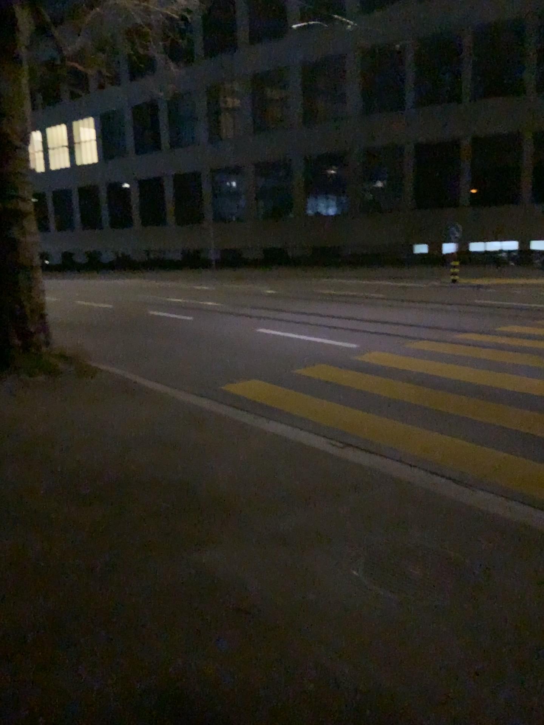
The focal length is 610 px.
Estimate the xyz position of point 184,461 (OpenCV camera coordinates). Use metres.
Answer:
(-0.67, 0.83, 4.72)

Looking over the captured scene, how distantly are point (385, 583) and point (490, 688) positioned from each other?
771mm

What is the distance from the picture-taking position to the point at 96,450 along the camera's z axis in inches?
194

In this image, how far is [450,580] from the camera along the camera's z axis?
114 inches

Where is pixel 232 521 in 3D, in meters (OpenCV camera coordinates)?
(-0.23, 0.99, 3.61)

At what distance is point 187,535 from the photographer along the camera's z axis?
343 centimetres

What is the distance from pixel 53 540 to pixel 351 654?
1822 millimetres

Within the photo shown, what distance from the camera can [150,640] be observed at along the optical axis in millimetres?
2486

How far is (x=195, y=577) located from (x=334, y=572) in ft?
2.23

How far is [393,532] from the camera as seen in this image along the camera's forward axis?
3449 mm

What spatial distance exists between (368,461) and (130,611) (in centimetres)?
246

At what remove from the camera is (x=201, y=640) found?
2.47 metres

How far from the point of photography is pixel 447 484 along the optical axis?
13.8ft

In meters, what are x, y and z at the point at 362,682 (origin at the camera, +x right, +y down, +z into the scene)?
(0.33, 1.19, 2.20)

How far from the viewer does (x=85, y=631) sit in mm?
2559

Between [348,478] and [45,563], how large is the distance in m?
2.11

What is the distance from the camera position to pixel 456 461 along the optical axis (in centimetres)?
458
